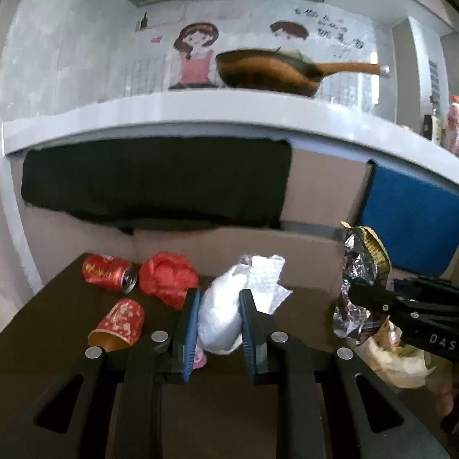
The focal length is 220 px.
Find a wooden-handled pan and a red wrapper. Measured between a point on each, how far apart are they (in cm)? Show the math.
Wooden-handled pan: pixel (262, 70), depth ≈ 38.8 cm
Red wrapper: pixel (167, 276), depth ≈ 34.8 cm
Offset in the image plane ≈ 48.5 cm
Depth offset = 38.8 − 34.8 = 4.0 cm
Distance = √(offset in the image plane² + depth offset²) = √(48.5² + 4.0²) = 48.7 cm
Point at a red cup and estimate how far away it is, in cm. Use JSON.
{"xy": [117, 331], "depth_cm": 22.8}
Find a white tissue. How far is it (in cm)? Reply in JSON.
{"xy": [218, 317], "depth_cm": 9.5}
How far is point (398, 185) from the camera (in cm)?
28.9
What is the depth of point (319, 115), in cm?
26.2
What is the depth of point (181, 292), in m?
0.342
